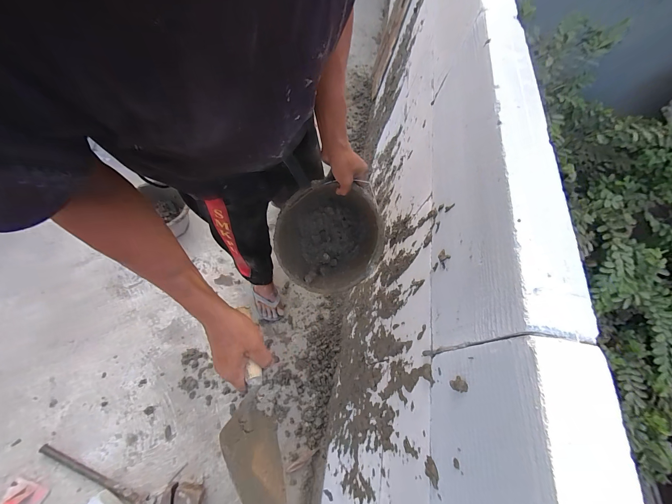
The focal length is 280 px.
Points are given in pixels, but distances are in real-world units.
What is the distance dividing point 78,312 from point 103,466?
609mm

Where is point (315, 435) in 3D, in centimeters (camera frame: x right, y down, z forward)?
(-8.1, 72.8, 113.0)

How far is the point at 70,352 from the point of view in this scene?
1.144 meters

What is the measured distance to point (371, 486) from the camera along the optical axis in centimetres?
58.6

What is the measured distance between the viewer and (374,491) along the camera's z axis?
1.839 ft

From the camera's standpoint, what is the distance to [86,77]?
6.85 inches

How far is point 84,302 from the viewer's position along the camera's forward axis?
1.216m

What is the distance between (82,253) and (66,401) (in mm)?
607

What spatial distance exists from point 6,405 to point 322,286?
4.272ft

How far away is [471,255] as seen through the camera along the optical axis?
39.1cm

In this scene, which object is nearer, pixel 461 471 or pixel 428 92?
pixel 461 471

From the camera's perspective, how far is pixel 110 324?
1.190 metres

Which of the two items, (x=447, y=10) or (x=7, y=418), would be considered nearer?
(x=447, y=10)

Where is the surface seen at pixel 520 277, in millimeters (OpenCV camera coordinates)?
(190, 26, 292)

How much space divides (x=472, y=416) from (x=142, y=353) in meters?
1.273

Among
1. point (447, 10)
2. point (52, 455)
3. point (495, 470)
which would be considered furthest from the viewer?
point (52, 455)

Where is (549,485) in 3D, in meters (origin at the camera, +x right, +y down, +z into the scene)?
(0.165, 0.180, 0.220)

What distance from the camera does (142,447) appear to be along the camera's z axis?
1.031 m

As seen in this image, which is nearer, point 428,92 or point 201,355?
point 428,92

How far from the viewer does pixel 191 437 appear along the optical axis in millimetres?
1066

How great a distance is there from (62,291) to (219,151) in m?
1.433

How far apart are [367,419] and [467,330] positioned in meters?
0.462

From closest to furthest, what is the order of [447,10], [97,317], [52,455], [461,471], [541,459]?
[541,459]
[461,471]
[447,10]
[52,455]
[97,317]
